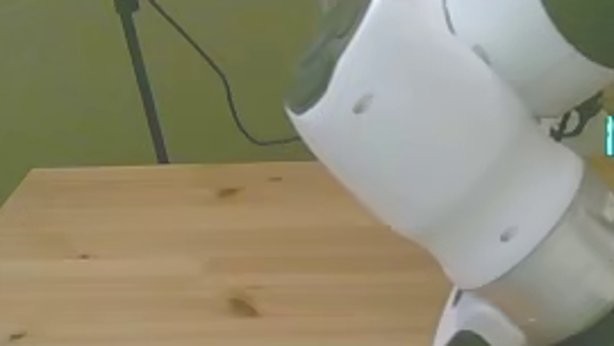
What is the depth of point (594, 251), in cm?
40.8
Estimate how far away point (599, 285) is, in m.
0.41
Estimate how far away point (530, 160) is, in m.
0.40
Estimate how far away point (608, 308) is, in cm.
41.6
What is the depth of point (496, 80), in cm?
40.0
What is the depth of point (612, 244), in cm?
41.3
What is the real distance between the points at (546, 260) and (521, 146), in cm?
5.2
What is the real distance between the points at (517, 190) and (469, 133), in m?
0.04
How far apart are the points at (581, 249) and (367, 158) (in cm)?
10.5
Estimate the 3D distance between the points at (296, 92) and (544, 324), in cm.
15.7
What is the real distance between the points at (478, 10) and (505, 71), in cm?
3.2
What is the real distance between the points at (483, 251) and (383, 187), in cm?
5.4
